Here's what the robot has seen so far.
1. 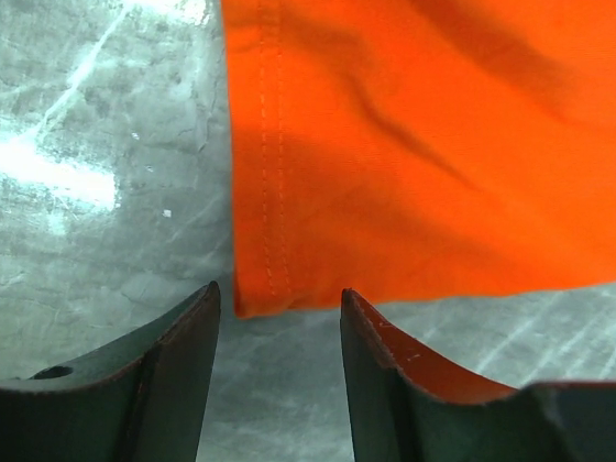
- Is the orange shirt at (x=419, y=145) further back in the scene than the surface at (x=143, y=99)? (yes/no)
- Yes
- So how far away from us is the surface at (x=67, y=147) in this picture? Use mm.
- 130 millimeters.
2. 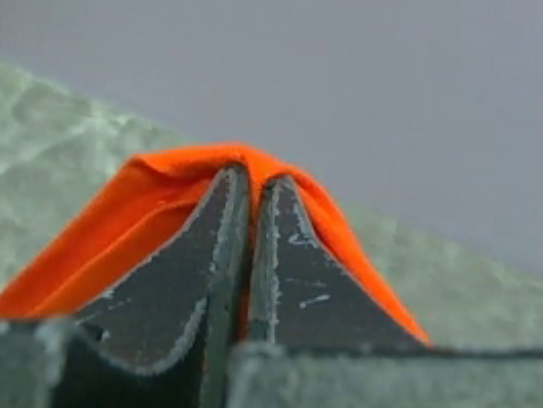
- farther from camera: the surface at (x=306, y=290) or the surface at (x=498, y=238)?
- The surface at (x=498, y=238), by depth.
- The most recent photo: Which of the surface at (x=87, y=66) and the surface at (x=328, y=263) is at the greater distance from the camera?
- The surface at (x=87, y=66) lies farther out.
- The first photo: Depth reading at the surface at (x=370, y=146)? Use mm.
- The surface at (x=370, y=146) sits about 152 millimeters away.
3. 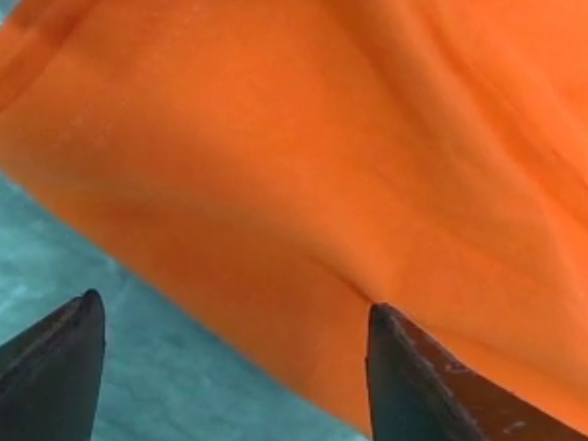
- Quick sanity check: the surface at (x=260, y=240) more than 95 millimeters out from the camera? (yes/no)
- Yes
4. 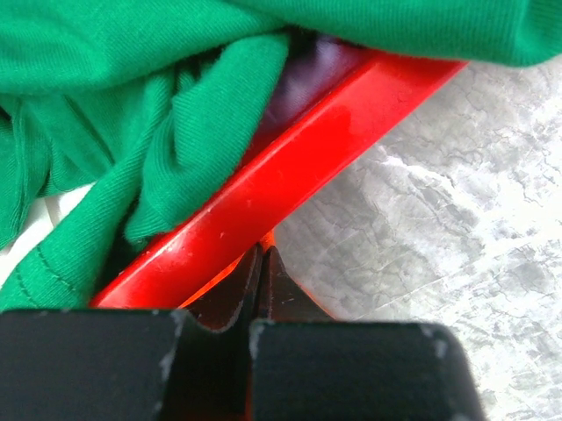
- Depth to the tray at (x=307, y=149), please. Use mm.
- 72 millimeters, roughly.
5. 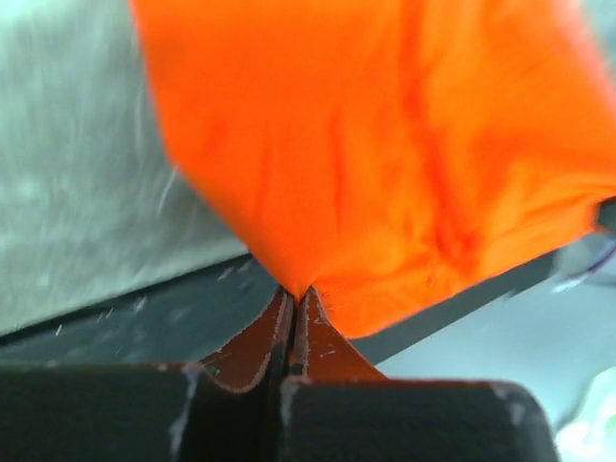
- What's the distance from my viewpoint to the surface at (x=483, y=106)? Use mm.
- Maybe 220 millimeters.
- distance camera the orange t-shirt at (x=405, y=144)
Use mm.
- About 216 millimeters from the camera.
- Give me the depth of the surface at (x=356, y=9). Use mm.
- 188 millimeters, roughly.
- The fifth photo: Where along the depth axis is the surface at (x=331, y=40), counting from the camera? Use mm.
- I'd say 188 millimeters.
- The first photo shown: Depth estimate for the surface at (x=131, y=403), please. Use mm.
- 71 millimeters.
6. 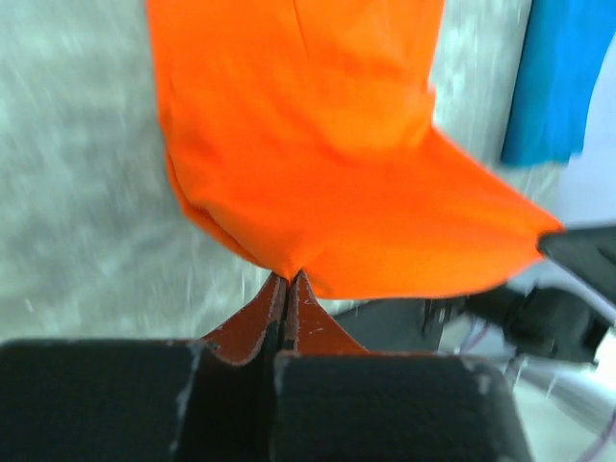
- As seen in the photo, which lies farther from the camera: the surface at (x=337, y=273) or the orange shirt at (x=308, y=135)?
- The orange shirt at (x=308, y=135).
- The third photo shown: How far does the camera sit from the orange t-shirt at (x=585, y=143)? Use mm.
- 217 millimeters, roughly.
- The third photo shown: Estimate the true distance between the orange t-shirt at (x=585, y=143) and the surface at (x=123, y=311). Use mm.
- They're about 133 millimeters apart.
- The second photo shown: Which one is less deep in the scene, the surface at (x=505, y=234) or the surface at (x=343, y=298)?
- Going with the surface at (x=343, y=298).
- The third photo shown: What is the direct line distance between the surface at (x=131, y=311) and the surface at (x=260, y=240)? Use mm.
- I get 36 millimeters.
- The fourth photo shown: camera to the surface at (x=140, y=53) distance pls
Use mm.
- It's 72 millimeters away.
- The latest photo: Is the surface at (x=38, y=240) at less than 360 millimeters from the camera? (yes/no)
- Yes
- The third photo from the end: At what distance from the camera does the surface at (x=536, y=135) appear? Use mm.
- 148 millimeters.
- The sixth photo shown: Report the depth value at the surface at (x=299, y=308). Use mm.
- The surface at (x=299, y=308) sits about 101 millimeters away.
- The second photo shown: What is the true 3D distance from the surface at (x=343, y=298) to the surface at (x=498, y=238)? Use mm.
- It's about 920 millimeters.
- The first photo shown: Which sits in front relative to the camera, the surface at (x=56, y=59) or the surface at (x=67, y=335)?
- The surface at (x=56, y=59) is in front.
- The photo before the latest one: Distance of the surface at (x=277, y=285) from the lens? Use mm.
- Approximately 230 millimeters.
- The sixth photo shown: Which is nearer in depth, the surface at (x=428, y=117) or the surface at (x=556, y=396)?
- The nearer one is the surface at (x=428, y=117).
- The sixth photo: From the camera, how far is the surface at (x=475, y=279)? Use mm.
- Approximately 238 millimeters.
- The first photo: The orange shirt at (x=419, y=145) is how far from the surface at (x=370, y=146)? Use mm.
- Approximately 18 millimeters.
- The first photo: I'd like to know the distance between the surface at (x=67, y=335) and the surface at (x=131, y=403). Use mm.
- That's roughly 93 millimeters.
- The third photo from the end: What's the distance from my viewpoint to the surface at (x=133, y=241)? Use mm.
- Maybe 78 millimeters.
